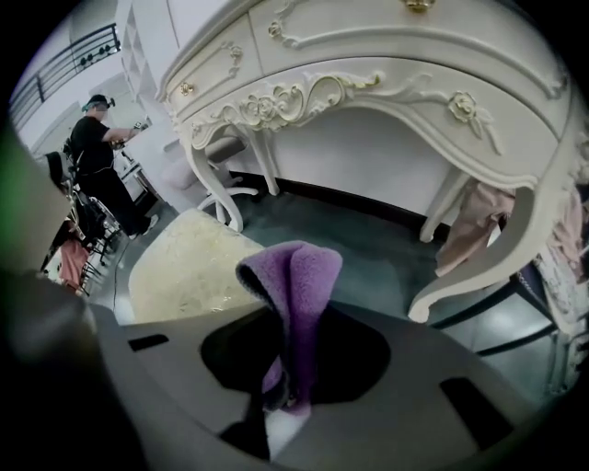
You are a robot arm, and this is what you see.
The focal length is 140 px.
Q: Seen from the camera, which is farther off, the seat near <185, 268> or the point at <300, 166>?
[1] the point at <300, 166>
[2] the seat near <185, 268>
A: [1] the point at <300, 166>
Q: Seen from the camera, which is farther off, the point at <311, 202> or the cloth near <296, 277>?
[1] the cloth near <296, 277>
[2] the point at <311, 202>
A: [2] the point at <311, 202>
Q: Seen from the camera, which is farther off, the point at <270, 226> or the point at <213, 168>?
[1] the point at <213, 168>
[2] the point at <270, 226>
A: [2] the point at <270, 226>
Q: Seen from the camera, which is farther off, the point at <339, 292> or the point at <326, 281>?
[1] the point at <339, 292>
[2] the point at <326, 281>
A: [1] the point at <339, 292>
